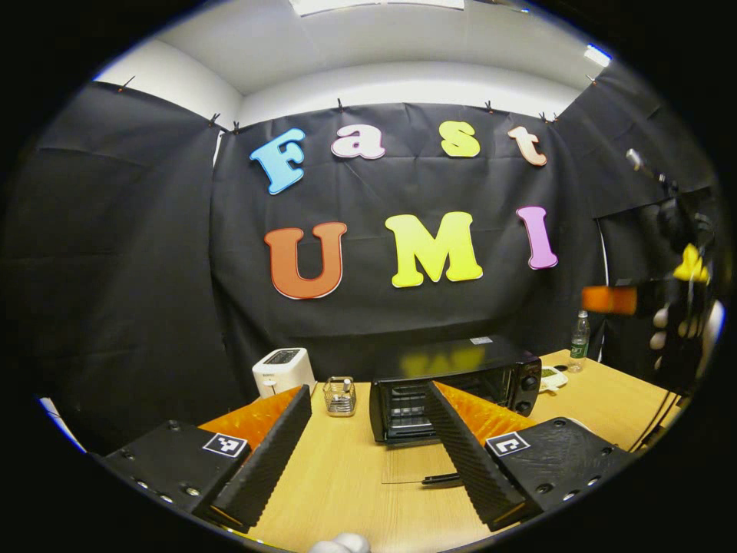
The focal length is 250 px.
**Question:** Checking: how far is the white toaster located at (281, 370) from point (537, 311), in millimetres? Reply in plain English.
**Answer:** The direct distance between the white toaster located at (281, 370) and point (537, 311) works out to 893 mm.

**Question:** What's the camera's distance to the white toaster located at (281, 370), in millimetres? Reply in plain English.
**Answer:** The range from the camera to the white toaster located at (281, 370) is 519 mm.

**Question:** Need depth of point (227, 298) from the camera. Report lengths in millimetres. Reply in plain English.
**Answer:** Point (227, 298) lies at roughly 826 mm from the camera.

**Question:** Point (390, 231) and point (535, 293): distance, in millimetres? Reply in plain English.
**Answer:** The Euclidean distance from point (390, 231) to point (535, 293) measures 610 mm.

